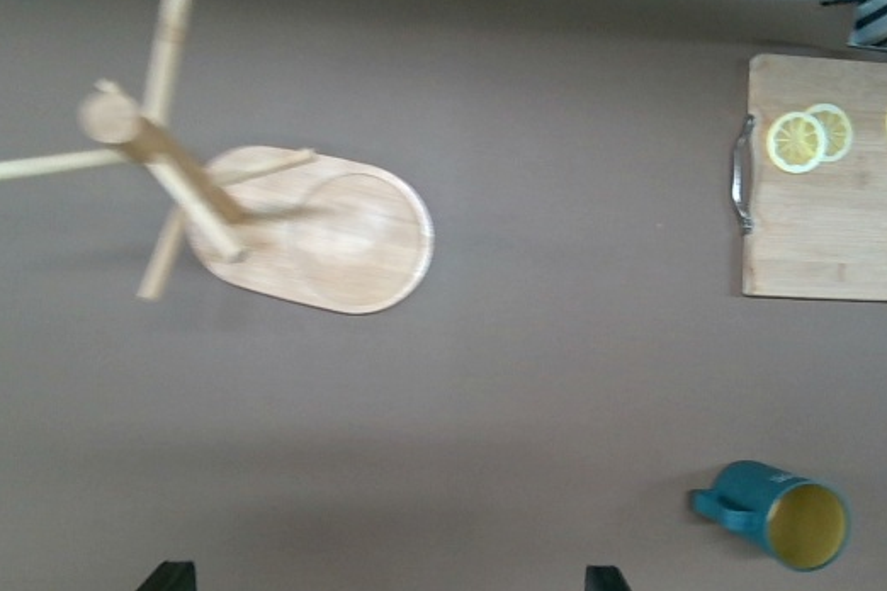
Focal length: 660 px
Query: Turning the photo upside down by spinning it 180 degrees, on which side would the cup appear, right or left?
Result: left
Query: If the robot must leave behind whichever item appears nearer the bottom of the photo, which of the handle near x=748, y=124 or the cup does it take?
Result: the handle
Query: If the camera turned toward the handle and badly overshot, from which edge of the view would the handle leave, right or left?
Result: left
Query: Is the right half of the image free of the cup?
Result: no
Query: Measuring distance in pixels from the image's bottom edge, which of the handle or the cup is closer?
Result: the cup
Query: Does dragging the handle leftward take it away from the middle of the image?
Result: no
